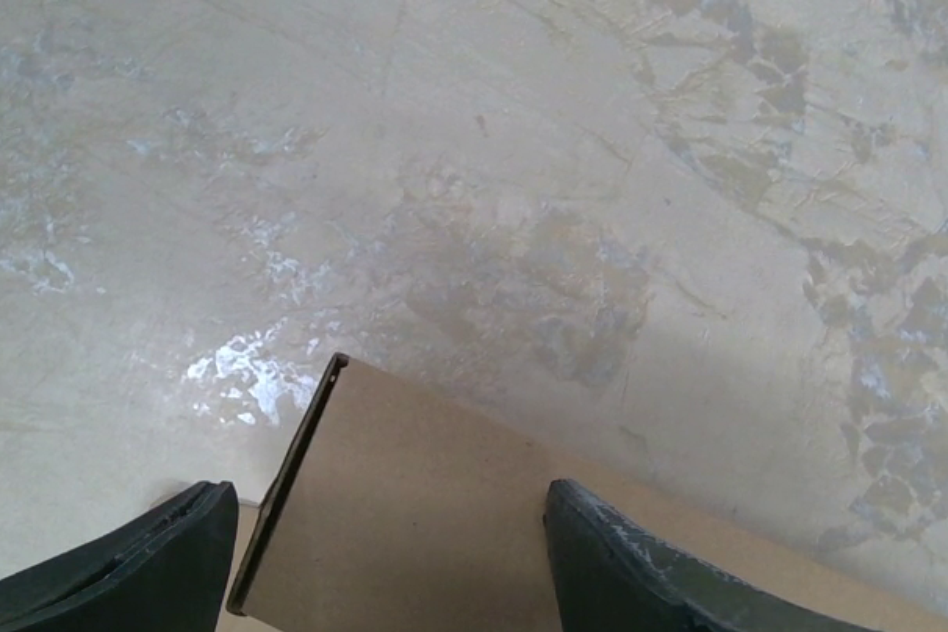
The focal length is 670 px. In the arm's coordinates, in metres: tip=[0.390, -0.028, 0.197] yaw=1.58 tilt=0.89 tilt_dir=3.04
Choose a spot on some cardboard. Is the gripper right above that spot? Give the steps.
Cardboard: pixel (396, 571)
Where the gripper would land: (387, 495)
Error right in the image ≈ 0.002 m
Error up in the image ≈ -0.016 m
Image right, in the arm's axes = (cos(yaw), sin(yaw)) = (cos(1.58), sin(1.58)) = (-0.009, 1.000)
Image up, in the arm's axes = (-sin(yaw), cos(yaw)) = (-1.000, -0.009)
Move = error right * image right + error up * image up = 0.002 * (-0.009, 1.000) + (-0.016) * (-1.000, -0.009) = (0.016, 0.002) m
New position = tip + move = (0.390, -0.028) + (0.016, 0.002) = (0.406, -0.026) m
Length of the move = sqrt(0.016^2 + 0.002^2) = 0.016 m
Lined up (within 0.02 m)? 0.016 < 0.02, so yes
